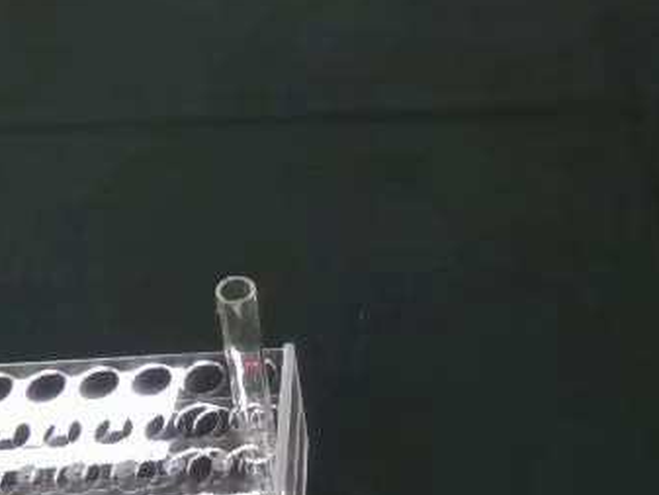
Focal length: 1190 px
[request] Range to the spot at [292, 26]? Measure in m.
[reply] 0.881 meters
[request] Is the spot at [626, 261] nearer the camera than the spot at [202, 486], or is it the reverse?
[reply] the spot at [202, 486]
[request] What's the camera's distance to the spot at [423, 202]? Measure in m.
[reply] 0.735 meters
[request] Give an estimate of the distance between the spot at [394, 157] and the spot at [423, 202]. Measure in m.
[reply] 0.047 meters
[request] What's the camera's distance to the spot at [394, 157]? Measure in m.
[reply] 0.767 meters
